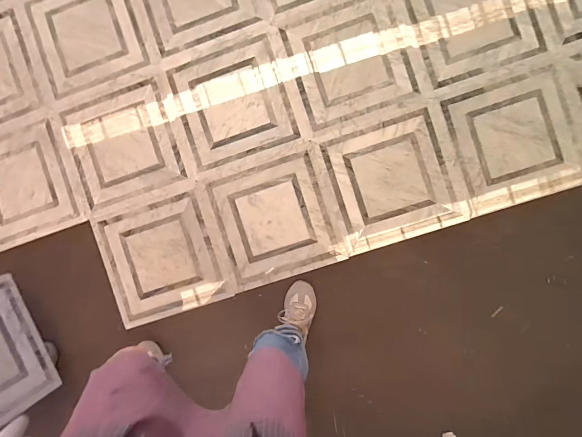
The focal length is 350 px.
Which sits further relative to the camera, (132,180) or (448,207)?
(132,180)

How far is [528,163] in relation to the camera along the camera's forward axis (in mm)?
1067

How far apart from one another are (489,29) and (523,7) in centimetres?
12.1

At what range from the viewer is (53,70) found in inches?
47.18

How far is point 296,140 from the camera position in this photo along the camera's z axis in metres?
1.128

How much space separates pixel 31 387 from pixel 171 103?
0.985m

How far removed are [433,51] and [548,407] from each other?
1.507 m

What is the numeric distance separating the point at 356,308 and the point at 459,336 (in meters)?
0.325

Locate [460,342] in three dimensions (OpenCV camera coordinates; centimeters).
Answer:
(53.3, 38.8, 108.6)

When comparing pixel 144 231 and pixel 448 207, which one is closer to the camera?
pixel 448 207

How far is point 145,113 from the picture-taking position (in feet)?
3.839

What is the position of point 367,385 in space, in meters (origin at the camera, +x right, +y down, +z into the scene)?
(0.252, 0.548, 1.137)

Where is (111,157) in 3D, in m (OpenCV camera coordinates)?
(-0.615, -0.207, 1.185)

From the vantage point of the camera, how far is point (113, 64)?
1185 mm

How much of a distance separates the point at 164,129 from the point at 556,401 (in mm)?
1868

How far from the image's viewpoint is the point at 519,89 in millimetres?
1057

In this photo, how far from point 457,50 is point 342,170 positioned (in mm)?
515

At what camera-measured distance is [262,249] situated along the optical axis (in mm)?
1136

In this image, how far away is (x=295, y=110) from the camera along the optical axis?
112.2 centimetres

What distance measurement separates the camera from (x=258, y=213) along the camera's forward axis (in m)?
1.140
